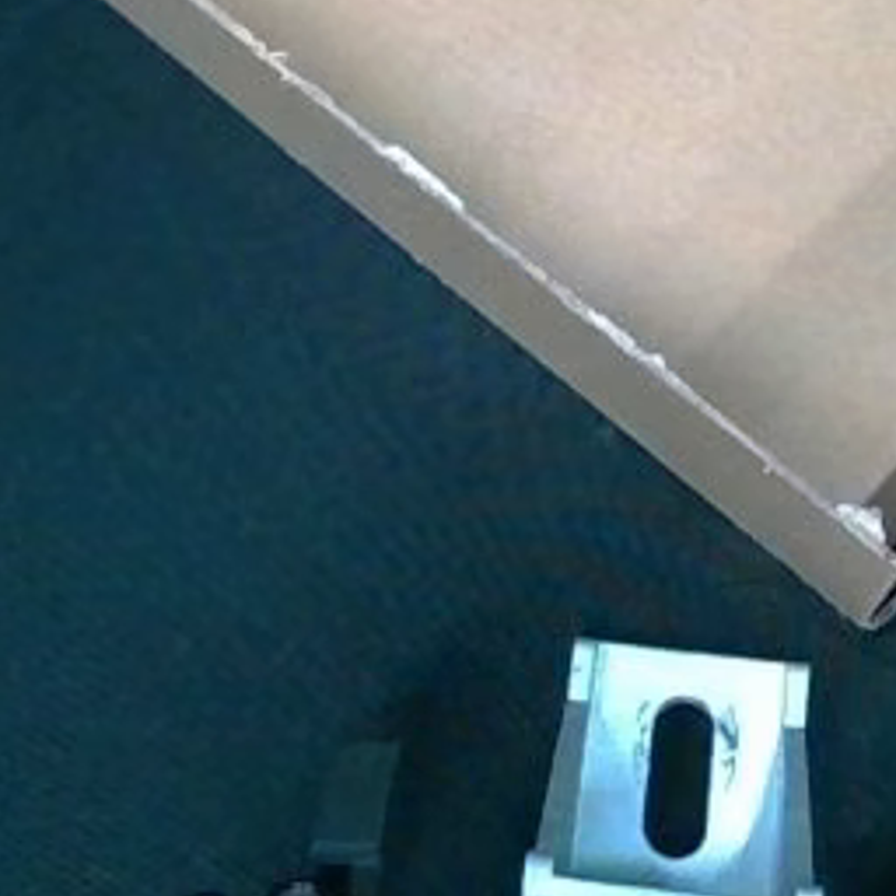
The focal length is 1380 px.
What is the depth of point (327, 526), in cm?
21.9
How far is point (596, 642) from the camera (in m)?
0.199
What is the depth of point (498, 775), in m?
0.204
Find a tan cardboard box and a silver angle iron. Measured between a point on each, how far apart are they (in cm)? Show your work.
Tan cardboard box: at (477, 246), depth ~ 20.2 cm
Silver angle iron: at (677, 782), depth ~ 19.0 cm
Gap across the image ~ 8.0 cm
Depth gap = 20.2 - 19.0 = 1.2 cm
Distance = sqrt(gap across the image**2 + depth gap**2) = sqrt(8.0**2 + 1.2**2) = 8.1 cm
